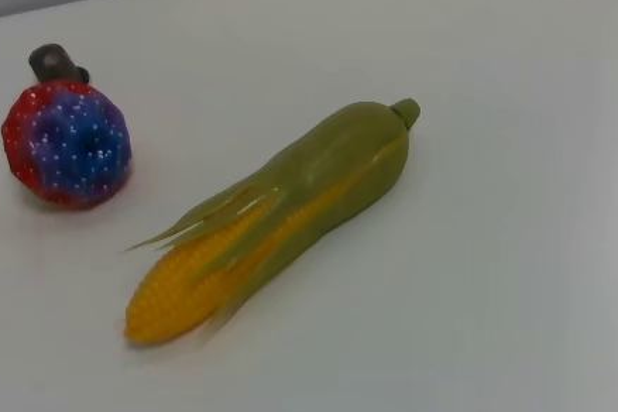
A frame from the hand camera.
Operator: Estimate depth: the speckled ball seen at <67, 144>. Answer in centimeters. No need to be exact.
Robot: Approximately 44 centimeters
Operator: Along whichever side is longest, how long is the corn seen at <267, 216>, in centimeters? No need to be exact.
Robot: Approximately 18 centimeters
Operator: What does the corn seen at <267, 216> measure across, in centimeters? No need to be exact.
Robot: Approximately 5 centimeters
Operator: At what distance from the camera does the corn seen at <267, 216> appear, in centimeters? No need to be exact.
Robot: Approximately 42 centimeters
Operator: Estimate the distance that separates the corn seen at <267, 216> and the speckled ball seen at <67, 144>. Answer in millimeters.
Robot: Approximately 117 millimeters
